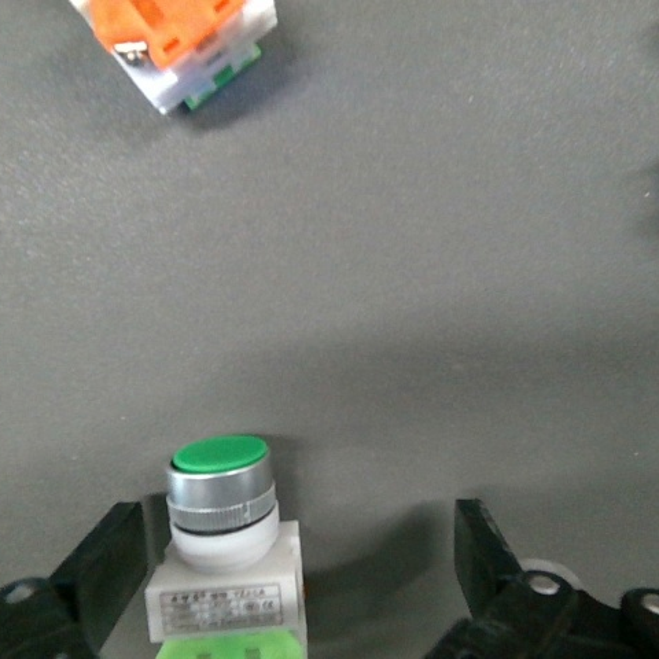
right or left: which way should the orange-tipped button near (173, 26) be moved, in this photo, to come into line with the gripper?
Answer: right
With respect to the picture, does the green-tipped grey button near (223, 488) head down or up to reach the orange-tipped button near (173, 26)?
Answer: up
Assuming the camera doesn't move, which way should the green-tipped grey button near (223, 488) be pushed sideways so it sits in the horizontal centre of the image?
Answer: right
